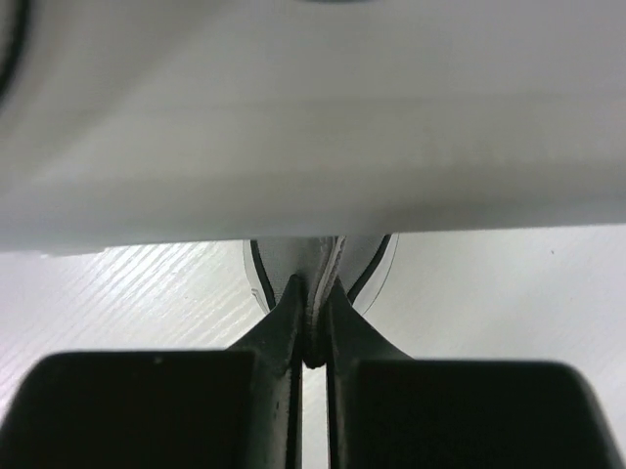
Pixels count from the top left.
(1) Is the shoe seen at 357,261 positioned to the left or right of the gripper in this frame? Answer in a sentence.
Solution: To line up with the shoe seen at 357,261, the gripper must shift right.
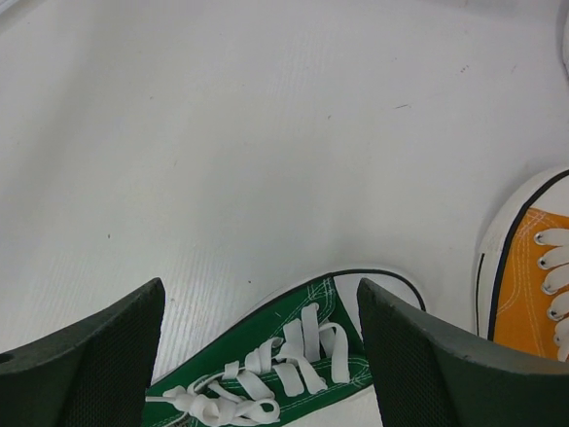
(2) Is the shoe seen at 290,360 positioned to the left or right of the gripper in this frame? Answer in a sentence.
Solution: To line up with the shoe seen at 290,360, the gripper must shift right.
